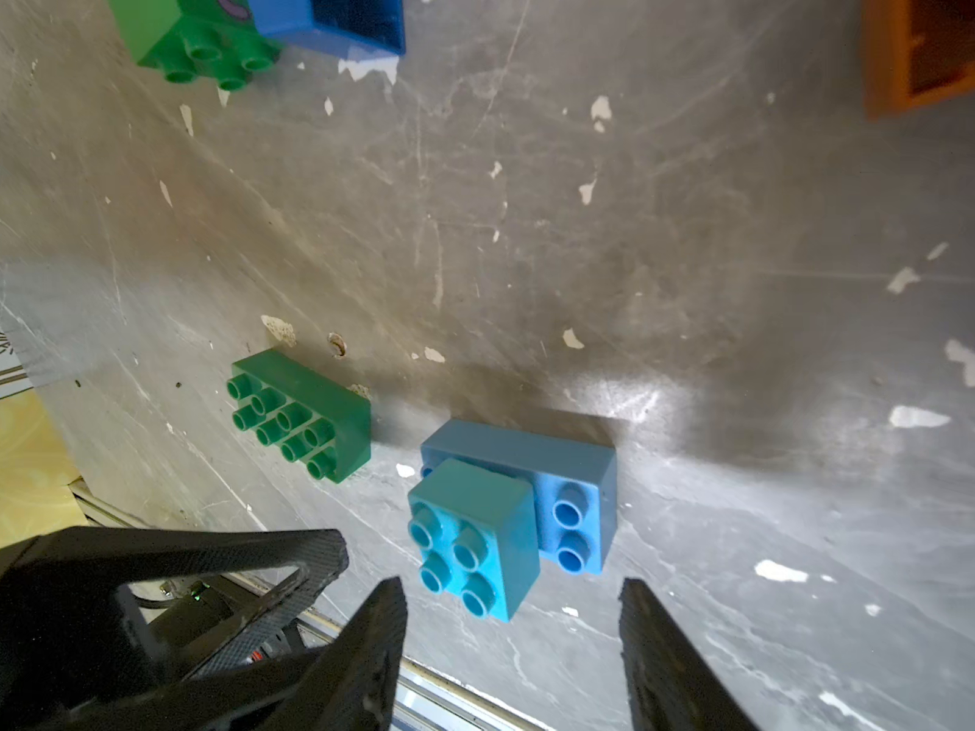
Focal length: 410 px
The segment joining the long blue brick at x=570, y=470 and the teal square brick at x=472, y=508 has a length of 3.1 cm.
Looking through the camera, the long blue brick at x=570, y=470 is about 12.2 cm away.
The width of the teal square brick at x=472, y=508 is 3.6 cm.
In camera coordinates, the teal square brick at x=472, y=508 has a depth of 11.2 cm.
